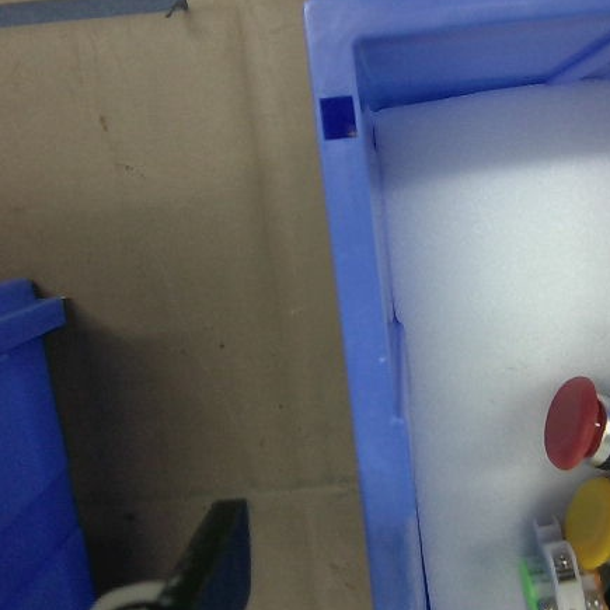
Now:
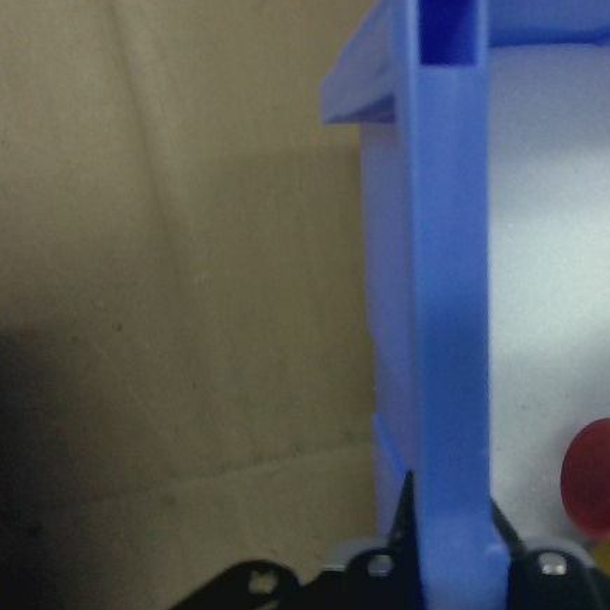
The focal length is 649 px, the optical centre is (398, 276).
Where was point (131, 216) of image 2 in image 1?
[242, 249]
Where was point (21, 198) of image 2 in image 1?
[151, 225]
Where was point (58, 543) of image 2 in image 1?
[149, 530]
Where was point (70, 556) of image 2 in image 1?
[159, 542]
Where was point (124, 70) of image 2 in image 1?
[249, 120]
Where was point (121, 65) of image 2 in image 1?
[247, 114]
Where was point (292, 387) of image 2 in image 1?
hidden
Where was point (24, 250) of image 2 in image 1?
[149, 270]
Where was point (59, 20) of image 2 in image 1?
[198, 72]
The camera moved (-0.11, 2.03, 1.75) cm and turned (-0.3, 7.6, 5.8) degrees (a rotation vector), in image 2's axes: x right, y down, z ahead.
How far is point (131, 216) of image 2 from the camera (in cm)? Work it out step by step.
Same point in image 1: (242, 249)
Lens distortion: small
Corrected for the turn = (242, 249) rotated by (0.3, -7.6, -5.8) degrees = (145, 265)
Disparity in y = 265 - 216 = 49 px
Pixels from centre = 265 - 276 = -11 px
Depth = (focal length × move down - pixels from centre × move ahead) / disparity = (649 × 2.03 - (-11) × 1.75) / 49 = (1317.47 - (-19.25)) / 49 = 1336.72 / 49 = 27.3 cm
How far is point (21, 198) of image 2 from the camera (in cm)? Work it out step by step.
Same point in image 1: (151, 225)
Lens distortion: small
Corrected for the turn = (151, 225) rotated by (0.3, -7.6, -5.8) degrees = (42, 250)
Disparity in y = 250 - 198 = 52 px
Pixels from centre = 250 - 276 = -26 px
Depth = (focal length × move down - pixels from centre × move ahead) / disparity = (649 × 2.03 - (-26) × 1.75) / 52 = (1317.47 - (-45.5)) / 52 = 1362.97 / 52 = 26.2 cm
